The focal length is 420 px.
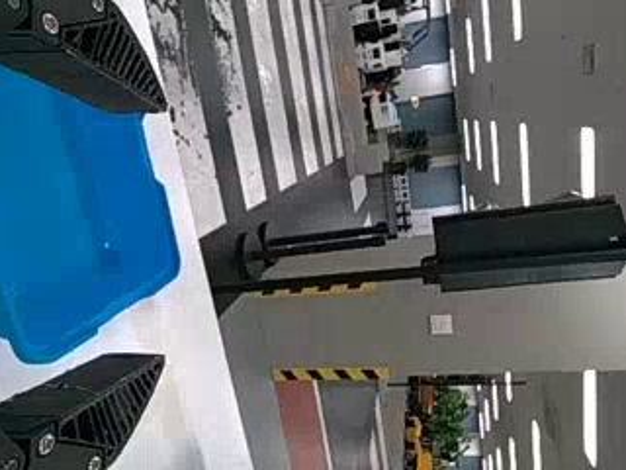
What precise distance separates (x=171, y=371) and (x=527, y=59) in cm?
627.4

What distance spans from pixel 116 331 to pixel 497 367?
2.525 metres

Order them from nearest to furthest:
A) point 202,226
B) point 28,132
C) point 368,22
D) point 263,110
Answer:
point 28,132, point 202,226, point 263,110, point 368,22

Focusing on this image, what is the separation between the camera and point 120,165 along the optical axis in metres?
0.510

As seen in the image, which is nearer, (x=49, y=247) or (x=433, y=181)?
(x=49, y=247)

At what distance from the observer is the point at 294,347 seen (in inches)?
111.40

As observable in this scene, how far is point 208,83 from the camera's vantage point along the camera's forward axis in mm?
2460

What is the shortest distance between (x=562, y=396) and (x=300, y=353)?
13.991 feet

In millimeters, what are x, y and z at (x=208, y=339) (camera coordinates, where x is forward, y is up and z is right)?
(734, -181, -180)

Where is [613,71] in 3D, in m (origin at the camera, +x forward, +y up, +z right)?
(3.296, 1.304, 2.391)

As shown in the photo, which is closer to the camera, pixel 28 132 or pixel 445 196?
pixel 28 132

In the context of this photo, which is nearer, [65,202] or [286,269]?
[65,202]

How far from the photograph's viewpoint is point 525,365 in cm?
250.1

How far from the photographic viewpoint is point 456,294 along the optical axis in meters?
2.491

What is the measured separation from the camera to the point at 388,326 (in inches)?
103.93

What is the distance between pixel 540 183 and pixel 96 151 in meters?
5.872

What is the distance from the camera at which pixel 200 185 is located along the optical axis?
2281 mm

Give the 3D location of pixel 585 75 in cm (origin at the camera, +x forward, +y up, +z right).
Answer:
(379.9, 146.4, 250.0)

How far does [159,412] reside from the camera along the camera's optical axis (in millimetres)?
593

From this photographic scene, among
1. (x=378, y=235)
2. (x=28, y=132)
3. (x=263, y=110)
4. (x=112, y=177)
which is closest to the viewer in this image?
(x=28, y=132)

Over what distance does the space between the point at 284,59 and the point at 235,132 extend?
1.513 meters

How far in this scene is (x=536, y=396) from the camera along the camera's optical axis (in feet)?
20.990

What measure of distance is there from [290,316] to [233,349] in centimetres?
47.4
